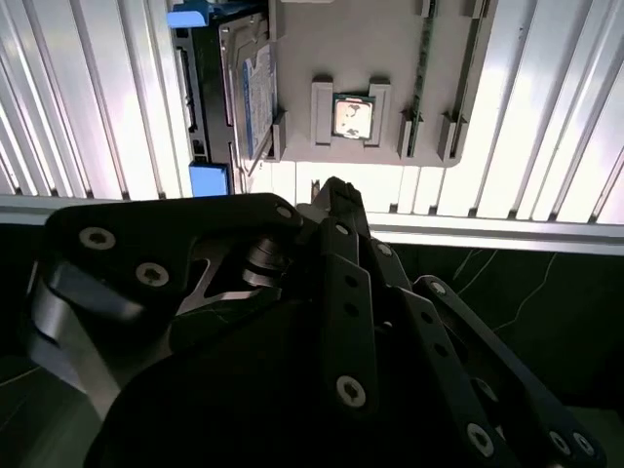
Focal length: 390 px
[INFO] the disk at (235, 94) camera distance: 199mm
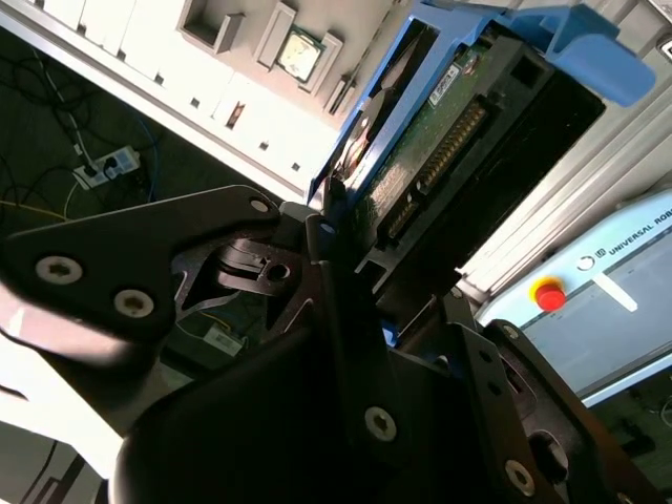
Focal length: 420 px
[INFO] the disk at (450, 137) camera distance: 103mm
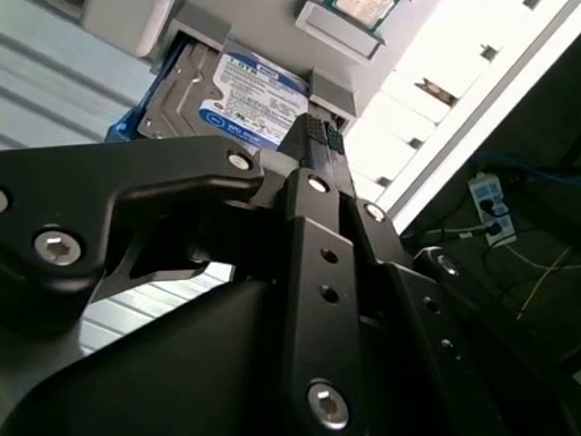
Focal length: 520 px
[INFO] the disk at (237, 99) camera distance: 276mm
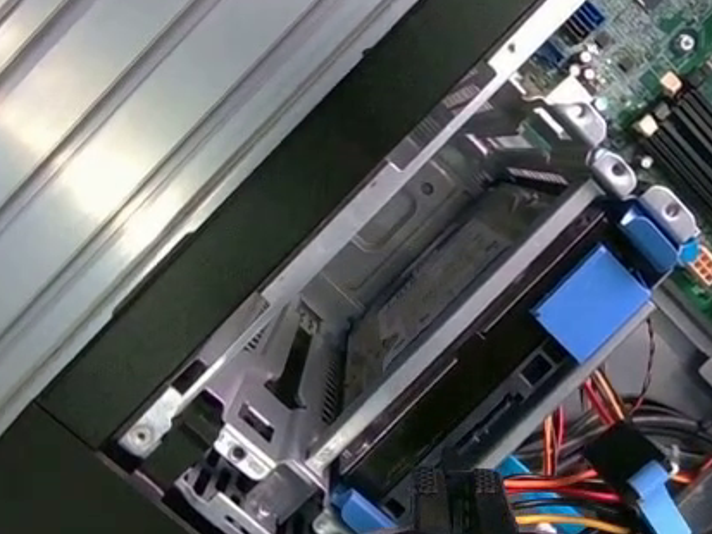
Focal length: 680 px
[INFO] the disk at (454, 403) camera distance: 186mm
